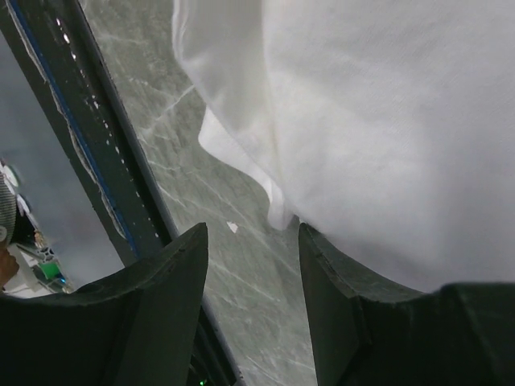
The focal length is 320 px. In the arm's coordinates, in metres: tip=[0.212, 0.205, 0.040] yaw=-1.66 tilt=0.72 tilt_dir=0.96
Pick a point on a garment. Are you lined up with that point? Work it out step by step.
Garment: at (367, 110)
Spot straight below the gripper: (281, 208)
Gap right in the image ≈ 0.037 m
Gap up in the image ≈ 0.058 m
Image right, in the arm's axes = (cos(yaw), sin(yaw)) = (cos(-1.66), sin(-1.66)) = (-0.089, -0.996)
Image up, in the arm's axes = (-sin(yaw), cos(yaw)) = (0.996, -0.089)
Move = gap right × image right + gap up × image up = 0.037 × (-0.089, -0.996) + 0.058 × (0.996, -0.089) = (0.054, -0.042) m
New position = tip + move = (0.212, 0.205) + (0.054, -0.042) = (0.266, 0.163) m
Distance to move = √(0.054² + (-0.042)²) = 0.068 m
Lined up (within 0.02 m)? 0.068 ≥ 0.02, so no
